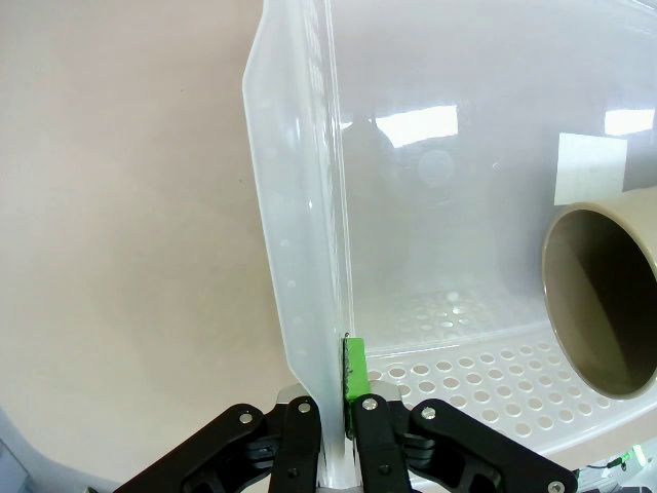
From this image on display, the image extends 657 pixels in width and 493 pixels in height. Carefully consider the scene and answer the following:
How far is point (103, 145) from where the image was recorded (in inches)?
7.60

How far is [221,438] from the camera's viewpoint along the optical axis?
9.3cm

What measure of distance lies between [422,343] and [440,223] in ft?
0.28

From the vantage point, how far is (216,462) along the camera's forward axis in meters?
0.09

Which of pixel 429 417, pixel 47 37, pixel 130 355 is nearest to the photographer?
pixel 429 417

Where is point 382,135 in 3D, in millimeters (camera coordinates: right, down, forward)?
(32, -62, 185)

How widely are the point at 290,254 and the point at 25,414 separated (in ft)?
1.34

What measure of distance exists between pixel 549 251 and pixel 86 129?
0.29 meters

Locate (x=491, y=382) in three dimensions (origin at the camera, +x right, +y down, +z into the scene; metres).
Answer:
(0.101, 0.075, 0.195)

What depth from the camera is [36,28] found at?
0.517 feet

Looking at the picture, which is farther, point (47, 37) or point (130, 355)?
point (130, 355)

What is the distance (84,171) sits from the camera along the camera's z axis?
198 millimetres

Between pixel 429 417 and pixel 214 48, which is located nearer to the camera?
pixel 429 417

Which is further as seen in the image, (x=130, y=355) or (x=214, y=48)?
(x=130, y=355)

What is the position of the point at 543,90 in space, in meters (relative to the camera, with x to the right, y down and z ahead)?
(0.126, -0.093, 0.170)

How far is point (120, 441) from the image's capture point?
0.29 metres

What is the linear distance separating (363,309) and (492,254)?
0.09 m

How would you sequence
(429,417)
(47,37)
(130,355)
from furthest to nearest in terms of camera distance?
(130,355) > (47,37) > (429,417)

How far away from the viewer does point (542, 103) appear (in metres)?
0.17

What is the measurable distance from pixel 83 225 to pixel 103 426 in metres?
0.20

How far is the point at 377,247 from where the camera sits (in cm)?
21.1

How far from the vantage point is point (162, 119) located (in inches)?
7.48
